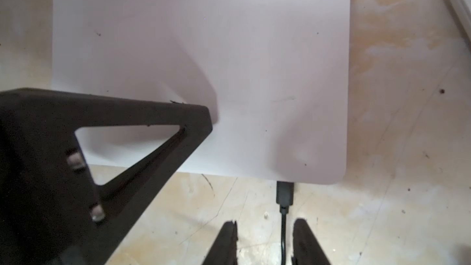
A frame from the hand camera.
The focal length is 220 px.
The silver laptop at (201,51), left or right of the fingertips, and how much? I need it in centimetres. With respect to the gripper tips, the lateral displacement of the silver laptop at (201,51) is 4.0 centimetres left.
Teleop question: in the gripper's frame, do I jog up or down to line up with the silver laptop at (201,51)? To aim directly at the silver laptop at (201,51), the end effector must shift, in its own frame, up.
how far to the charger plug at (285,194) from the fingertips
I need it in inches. The charger plug at (285,194) is located 1.6 inches from the end effector's fingertips.
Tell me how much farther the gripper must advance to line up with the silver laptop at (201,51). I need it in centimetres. In the gripper's forward direction, the gap from the tips to the silver laptop at (201,51) measures 7.9 centimetres.
